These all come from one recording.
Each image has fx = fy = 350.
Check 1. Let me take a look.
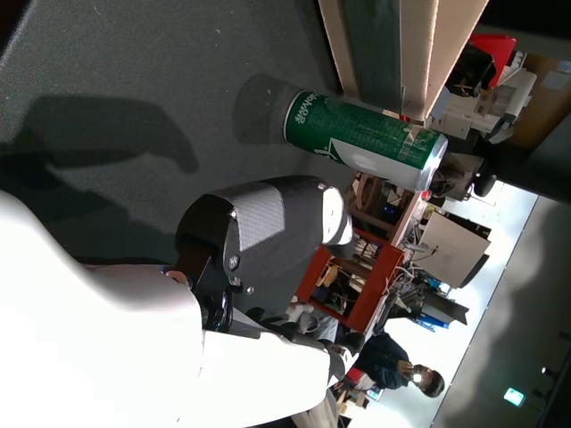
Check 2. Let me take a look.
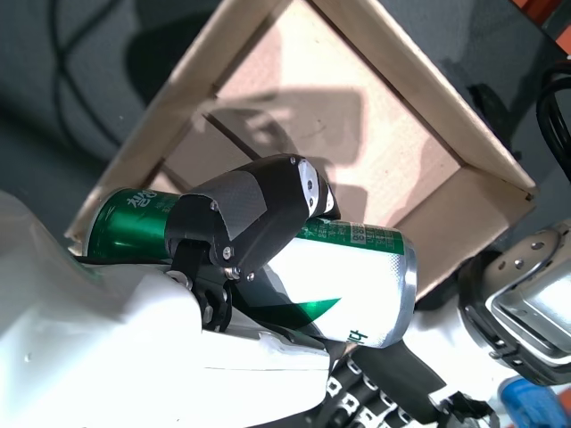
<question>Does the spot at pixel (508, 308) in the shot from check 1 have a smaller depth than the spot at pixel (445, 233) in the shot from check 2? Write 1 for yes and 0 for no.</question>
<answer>0</answer>
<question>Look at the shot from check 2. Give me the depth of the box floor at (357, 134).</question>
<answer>0.280 metres</answer>
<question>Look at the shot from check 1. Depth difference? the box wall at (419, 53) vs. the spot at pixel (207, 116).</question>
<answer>0.048 metres</answer>
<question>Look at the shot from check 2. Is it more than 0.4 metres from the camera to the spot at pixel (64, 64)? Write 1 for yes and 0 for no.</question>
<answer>0</answer>
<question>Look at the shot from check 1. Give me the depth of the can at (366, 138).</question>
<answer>0.274 metres</answer>
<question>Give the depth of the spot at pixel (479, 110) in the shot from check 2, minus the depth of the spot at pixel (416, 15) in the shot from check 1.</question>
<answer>0.036 metres</answer>
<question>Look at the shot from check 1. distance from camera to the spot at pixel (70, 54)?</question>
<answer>0.137 metres</answer>
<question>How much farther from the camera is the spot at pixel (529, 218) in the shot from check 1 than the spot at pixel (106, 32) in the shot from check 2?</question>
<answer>4.894 metres</answer>
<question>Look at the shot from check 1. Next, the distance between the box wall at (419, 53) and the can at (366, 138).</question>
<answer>0.076 metres</answer>
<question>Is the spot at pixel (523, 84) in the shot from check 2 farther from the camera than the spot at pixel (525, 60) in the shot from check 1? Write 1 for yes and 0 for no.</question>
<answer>0</answer>
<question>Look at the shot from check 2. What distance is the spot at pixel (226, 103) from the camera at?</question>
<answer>0.274 metres</answer>
